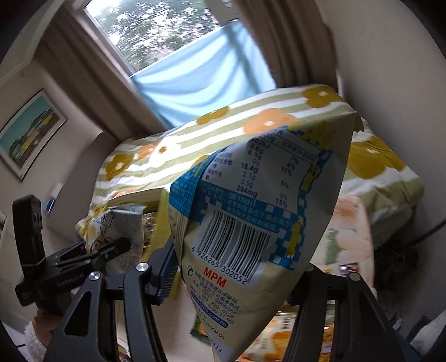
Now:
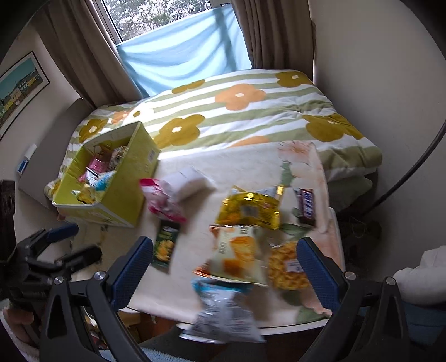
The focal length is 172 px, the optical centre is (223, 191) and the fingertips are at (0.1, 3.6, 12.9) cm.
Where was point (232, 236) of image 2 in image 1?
[274, 332]
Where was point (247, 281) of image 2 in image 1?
out of view
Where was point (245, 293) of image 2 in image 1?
out of view
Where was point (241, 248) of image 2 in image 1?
[282, 343]
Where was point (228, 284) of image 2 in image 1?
out of view
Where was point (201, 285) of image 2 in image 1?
out of view
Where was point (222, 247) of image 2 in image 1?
[264, 343]
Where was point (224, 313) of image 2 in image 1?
out of view
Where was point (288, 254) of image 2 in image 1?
[326, 337]
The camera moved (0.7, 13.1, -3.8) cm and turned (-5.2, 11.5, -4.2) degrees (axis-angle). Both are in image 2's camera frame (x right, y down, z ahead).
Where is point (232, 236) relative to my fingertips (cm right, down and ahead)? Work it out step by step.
In image 1: (274, 332)
Lens distortion: too large to triangulate
Estimated depth ≈ 25.2 cm
Right of the camera ≈ 1.3 cm
Down from the camera ≈ 6.8 cm
Offset = (right, down, depth) - fingertips = (1.3, 6.8, 25.2) - (0.1, 3.6, 12.9) = (1.2, 3.2, 12.3) cm
Between the fingers? no
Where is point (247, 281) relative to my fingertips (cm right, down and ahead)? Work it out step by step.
In image 1: out of view, so can't triangulate
Estimated depth ≈ 20.8 cm
Right of the camera ≈ 3.1 cm
Down from the camera ≈ 12.2 cm
Offset = (right, down, depth) - fingertips = (3.1, 12.2, 20.8) - (0.1, 3.6, 12.9) = (3.0, 8.6, 7.9) cm
Between the fingers? no
